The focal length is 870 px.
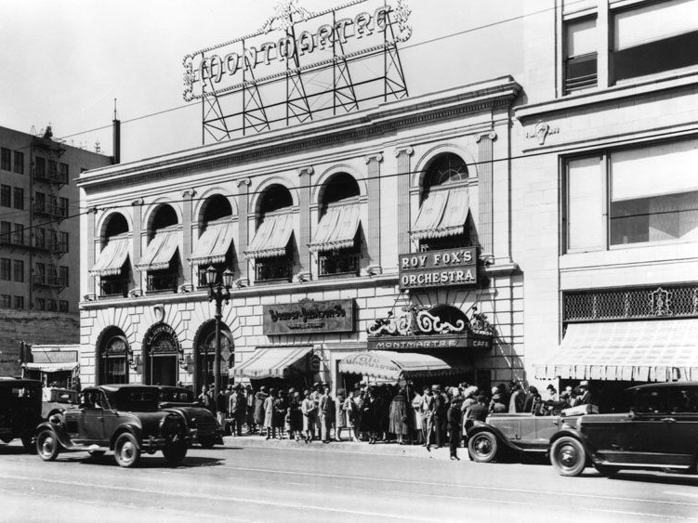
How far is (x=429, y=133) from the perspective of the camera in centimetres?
3089

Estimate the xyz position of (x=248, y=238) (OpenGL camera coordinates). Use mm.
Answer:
(-4174, 966, -36084)

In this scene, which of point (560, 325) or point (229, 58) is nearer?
point (560, 325)

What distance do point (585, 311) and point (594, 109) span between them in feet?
20.5

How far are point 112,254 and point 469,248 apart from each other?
62.6 feet

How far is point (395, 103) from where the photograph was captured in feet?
104

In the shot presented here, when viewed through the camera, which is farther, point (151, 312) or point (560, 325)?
point (151, 312)

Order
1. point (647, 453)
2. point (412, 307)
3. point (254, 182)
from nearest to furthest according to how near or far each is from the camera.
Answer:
point (647, 453)
point (412, 307)
point (254, 182)

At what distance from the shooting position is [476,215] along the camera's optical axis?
29.6 m

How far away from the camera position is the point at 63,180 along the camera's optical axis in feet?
239

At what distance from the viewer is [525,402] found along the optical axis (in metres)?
22.9

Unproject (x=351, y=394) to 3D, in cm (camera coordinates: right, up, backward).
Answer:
(9, -415, -2711)

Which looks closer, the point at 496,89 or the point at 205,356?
the point at 496,89

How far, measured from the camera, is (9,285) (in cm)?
6798

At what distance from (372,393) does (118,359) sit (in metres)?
18.1

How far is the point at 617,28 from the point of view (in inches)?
1065

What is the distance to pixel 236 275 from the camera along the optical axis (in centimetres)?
3645

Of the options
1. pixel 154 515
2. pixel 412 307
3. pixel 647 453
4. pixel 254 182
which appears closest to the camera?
pixel 154 515

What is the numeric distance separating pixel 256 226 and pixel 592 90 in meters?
15.1

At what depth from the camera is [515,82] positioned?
2859 centimetres

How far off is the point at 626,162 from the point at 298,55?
15.0 meters

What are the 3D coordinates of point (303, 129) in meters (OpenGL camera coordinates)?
(-1.79, 5.18, -34.11)

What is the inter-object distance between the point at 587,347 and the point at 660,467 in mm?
9247
